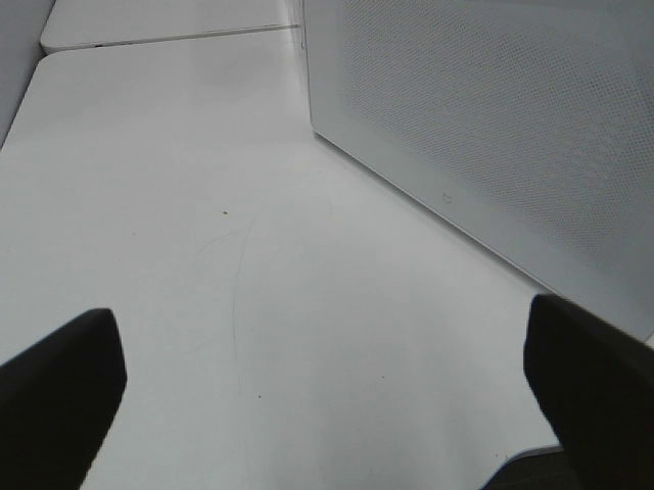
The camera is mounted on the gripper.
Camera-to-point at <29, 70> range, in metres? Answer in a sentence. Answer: The estimated depth of the point at <29, 70> from the camera is 0.648 m.
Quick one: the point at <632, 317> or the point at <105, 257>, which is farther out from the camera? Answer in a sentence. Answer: Depth comparison of the point at <105, 257> and the point at <632, 317>: the farther is the point at <105, 257>.
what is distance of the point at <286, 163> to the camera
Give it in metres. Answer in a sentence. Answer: The z-distance from the camera to the point at <286, 163> is 0.511 m.
